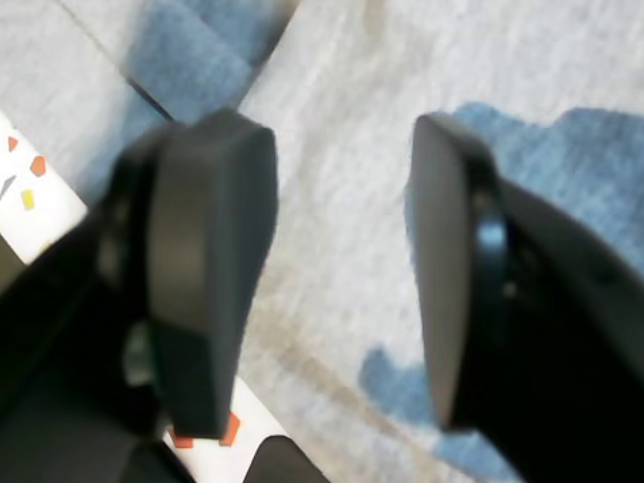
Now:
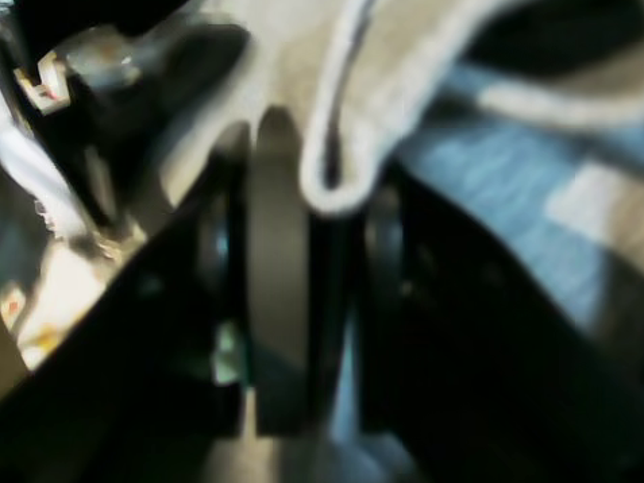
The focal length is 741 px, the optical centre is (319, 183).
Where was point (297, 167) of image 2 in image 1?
moved
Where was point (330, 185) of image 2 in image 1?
moved
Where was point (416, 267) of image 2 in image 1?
on the gripper
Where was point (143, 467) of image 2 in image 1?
on the gripper
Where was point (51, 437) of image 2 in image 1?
on the gripper
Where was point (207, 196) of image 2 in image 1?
on the gripper
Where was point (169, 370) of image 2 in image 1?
on the gripper
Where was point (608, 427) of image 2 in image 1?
on the gripper
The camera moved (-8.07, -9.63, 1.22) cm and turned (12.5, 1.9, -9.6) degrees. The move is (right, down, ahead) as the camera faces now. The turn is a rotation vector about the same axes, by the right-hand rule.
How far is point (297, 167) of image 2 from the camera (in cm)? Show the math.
Match in image 1: it moved, so can't triangulate
Depth by eye ≈ 9.5 cm
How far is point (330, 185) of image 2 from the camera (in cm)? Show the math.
Match in image 1: it moved, so can't triangulate
Depth by eye ≈ 9.5 cm
